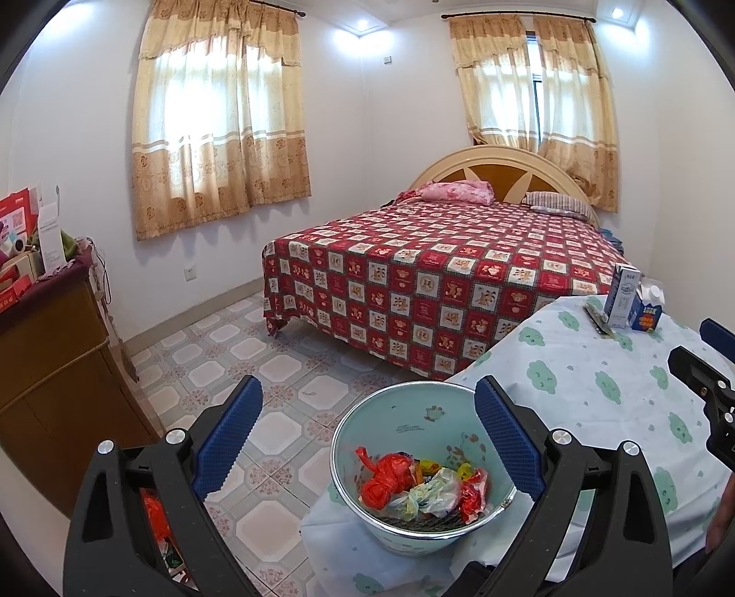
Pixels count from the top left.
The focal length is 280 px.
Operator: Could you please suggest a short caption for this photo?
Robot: A robot gripper's view of a tidy bedroom with patterned curtains and a tiled floor.
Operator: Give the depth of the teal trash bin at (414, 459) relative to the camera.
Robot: About 38.1 cm from the camera.
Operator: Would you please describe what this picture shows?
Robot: The picture shows a bedroom with a large bed under a red checked cover, two curtained windows, a wooden cabinet on the left, and a round bin of rubbish between dark gripper fingers in the foreground.
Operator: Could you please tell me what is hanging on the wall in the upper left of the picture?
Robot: It is a pair of gold and cream curtains covering a window.
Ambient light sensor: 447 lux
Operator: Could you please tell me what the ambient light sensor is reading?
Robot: The ambient light sensor is reading 447 lux.
